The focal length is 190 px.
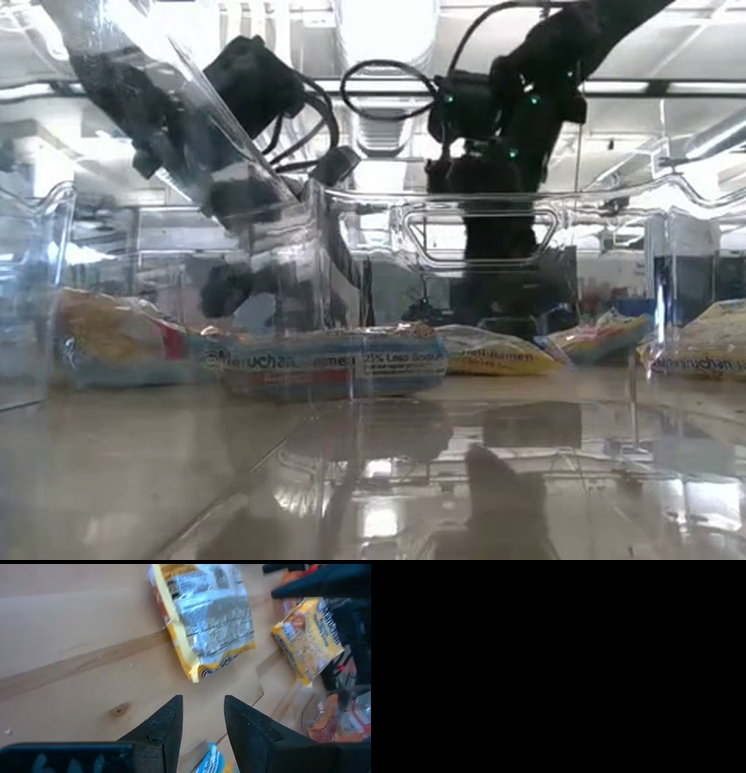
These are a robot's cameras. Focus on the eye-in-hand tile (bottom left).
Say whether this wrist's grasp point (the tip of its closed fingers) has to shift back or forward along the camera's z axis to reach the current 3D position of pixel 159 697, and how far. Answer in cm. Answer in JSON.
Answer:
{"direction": "forward", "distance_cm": 5.7}

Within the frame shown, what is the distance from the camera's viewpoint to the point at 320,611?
1.092 feet

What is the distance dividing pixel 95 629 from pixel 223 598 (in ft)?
0.38

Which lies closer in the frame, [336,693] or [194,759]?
[194,759]

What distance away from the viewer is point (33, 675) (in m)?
0.11

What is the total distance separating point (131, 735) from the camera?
62 mm

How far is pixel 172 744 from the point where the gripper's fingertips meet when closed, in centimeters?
4.1

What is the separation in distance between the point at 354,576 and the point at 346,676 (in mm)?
423

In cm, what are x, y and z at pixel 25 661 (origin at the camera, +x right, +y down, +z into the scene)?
(-9.7, -0.5, 11.2)

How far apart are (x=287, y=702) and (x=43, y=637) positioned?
34.4 cm

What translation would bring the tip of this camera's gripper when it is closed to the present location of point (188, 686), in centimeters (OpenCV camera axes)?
(-0.9, -0.3, 8.0)

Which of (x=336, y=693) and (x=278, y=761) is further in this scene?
(x=336, y=693)

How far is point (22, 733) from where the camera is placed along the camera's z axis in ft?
0.35

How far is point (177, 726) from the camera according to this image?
0.269 feet

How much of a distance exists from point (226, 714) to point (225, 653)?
0.10m

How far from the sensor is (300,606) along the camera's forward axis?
32.4cm

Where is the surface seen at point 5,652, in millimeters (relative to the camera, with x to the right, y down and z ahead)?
(-105, -10, 107)

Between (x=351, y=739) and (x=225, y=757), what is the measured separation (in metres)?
0.24

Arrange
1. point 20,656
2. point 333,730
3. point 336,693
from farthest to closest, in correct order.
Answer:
point 336,693, point 333,730, point 20,656

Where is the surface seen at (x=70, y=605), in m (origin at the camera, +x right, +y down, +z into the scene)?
(-0.083, -0.046, 0.132)

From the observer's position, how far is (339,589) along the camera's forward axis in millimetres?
140

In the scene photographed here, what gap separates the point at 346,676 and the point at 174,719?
0.53 metres

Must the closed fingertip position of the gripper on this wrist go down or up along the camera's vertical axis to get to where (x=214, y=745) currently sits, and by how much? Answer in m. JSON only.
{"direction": "down", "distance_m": 0.060}

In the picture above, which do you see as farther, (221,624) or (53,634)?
(221,624)

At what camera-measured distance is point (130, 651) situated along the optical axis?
156mm

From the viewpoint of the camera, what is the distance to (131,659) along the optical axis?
155mm

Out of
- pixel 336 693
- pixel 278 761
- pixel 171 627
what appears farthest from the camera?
pixel 336 693
